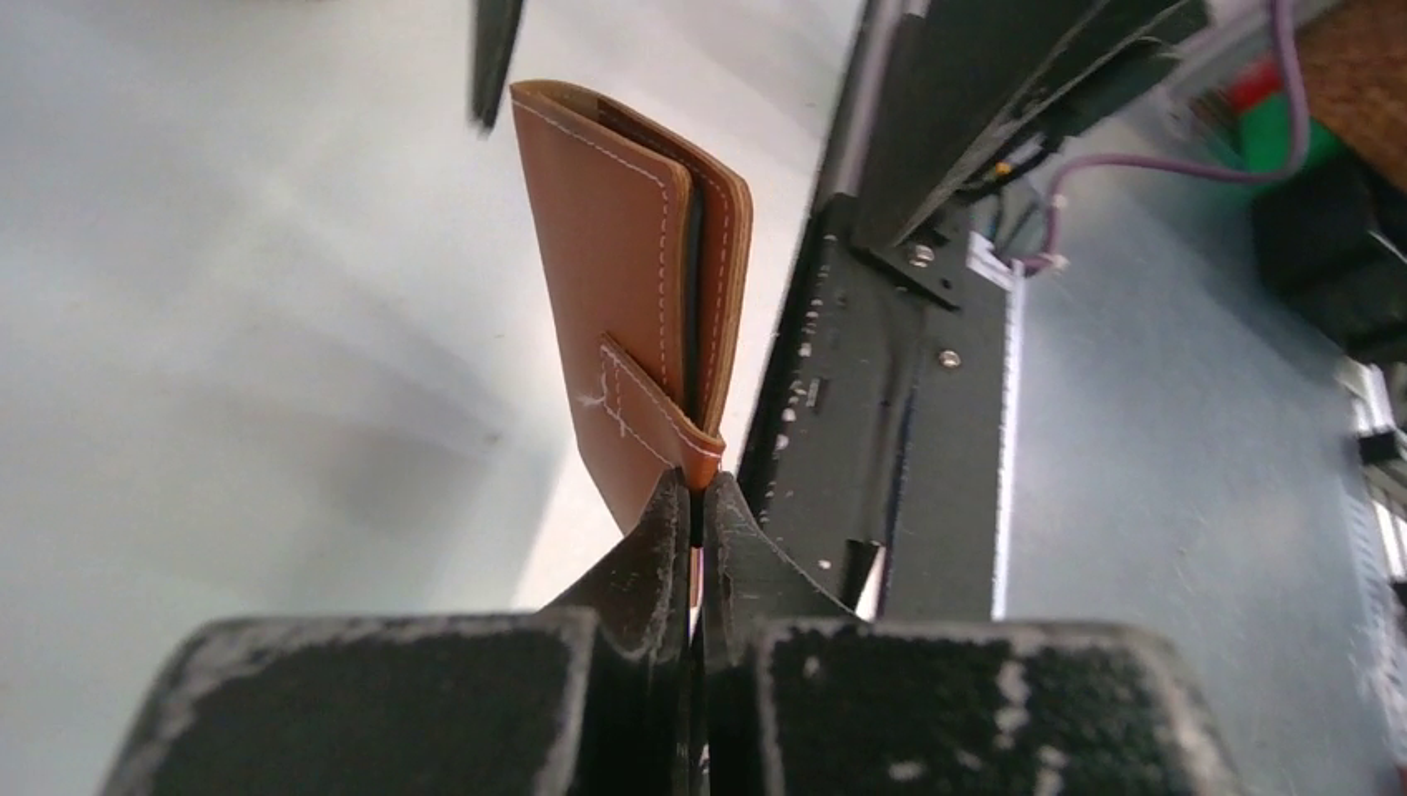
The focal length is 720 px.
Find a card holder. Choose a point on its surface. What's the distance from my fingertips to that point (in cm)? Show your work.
Where the fingertips would meet: at (699, 486), depth ≈ 14.9 cm
Card holder: at (642, 208), depth ≈ 12.5 cm
Forward = object depth - fingertip depth = 12.5 - 14.9 = -2.4 cm
Right of the fingertips ≈ -1.0 cm
Down from the fingertips ≈ -5.1 cm
Distance = √(forward² + right² + down²) = √((-2.4)² + (-1.0)² + (-5.1)²) = 5.7 cm
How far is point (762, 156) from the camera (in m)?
0.341
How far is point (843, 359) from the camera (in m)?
0.318
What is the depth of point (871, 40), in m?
0.417
